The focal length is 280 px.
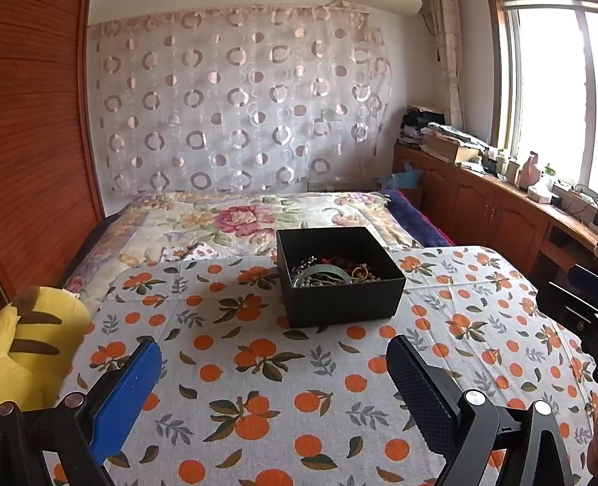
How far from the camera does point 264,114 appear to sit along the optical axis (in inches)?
75.78

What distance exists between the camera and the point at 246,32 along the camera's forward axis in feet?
5.226

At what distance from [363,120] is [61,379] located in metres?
2.322

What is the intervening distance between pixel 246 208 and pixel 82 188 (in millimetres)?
776

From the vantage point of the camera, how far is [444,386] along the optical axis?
0.071m

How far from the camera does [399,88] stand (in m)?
1.995

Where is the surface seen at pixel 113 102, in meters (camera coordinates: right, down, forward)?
(-1.351, -1.095, 1.581)

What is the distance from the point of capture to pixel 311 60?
5.849ft

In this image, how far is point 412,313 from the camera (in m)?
0.320

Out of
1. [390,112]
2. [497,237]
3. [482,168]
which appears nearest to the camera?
[497,237]

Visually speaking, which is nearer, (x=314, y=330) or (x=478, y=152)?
(x=314, y=330)

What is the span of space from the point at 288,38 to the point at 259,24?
241mm

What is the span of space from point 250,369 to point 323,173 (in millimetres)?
2110

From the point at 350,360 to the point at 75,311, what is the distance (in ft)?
1.637

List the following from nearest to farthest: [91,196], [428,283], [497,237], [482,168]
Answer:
[428,283], [91,196], [497,237], [482,168]

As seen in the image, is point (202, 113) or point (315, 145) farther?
point (315, 145)

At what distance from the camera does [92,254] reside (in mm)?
769

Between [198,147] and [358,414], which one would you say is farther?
[198,147]

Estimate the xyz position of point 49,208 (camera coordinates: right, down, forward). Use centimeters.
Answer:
(-85.4, -14.0, 68.2)

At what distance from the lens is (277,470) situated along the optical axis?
0.157 meters

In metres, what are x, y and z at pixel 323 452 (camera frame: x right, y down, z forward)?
(0.023, 0.159, 0.172)

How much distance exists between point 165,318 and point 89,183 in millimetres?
1101

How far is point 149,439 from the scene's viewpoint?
162 mm
